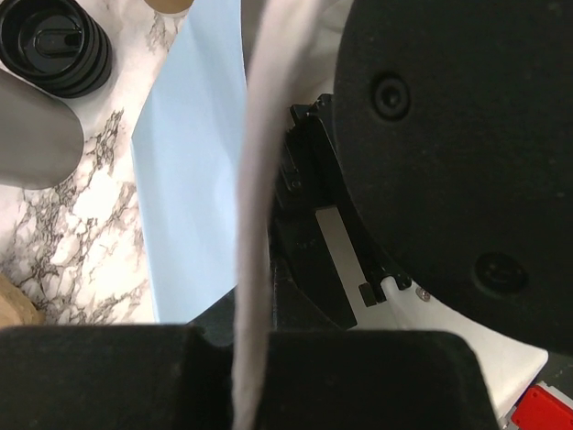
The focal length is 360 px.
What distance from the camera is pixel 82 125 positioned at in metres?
0.395

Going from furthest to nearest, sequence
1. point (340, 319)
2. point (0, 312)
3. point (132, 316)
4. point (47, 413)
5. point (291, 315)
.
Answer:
1. point (132, 316)
2. point (0, 312)
3. point (340, 319)
4. point (291, 315)
5. point (47, 413)

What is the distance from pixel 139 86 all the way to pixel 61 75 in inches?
3.03

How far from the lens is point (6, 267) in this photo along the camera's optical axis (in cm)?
39.0

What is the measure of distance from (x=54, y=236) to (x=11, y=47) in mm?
190

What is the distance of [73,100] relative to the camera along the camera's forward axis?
0.395 meters

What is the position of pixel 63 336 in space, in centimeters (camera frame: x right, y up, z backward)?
(-2.1, -1.2, -3.4)

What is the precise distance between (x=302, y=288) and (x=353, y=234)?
31mm

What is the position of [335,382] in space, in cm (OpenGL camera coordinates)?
(0.4, -1.4, -3.1)

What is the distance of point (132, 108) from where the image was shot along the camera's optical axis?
1.300 ft

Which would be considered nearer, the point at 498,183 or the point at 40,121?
the point at 498,183

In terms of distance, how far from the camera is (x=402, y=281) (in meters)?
0.143

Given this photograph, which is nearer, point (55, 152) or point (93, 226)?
point (55, 152)

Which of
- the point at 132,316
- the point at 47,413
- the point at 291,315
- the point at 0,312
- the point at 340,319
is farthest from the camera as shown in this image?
the point at 132,316

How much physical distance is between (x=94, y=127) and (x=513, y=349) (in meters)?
0.423

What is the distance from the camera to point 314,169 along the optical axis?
0.154 meters

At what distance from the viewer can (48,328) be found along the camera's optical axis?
0.035 m

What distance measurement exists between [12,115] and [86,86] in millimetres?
89

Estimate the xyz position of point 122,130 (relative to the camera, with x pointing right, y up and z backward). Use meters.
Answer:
(-0.181, 0.093, -0.395)

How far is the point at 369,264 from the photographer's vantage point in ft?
0.480

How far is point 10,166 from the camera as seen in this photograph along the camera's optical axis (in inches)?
12.68

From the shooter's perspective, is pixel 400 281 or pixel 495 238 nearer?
pixel 495 238

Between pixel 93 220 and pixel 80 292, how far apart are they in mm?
81
